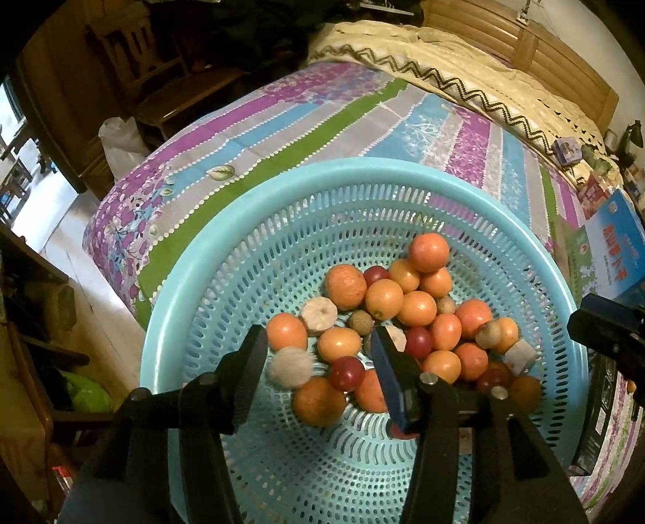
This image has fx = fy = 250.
The turquoise perforated basket @ 241,217 appears at a camera distance of 15.6 cm.
The turquoise perforated basket @ 241,217 and the striped floral sheet @ 322,120 are 32.5 cm apart.
The distance from the camera to the striped floral sheet @ 322,120 is 38.1 cm.
The distance from the camera to the spot at 360,435 comes out to 18.0 cm.
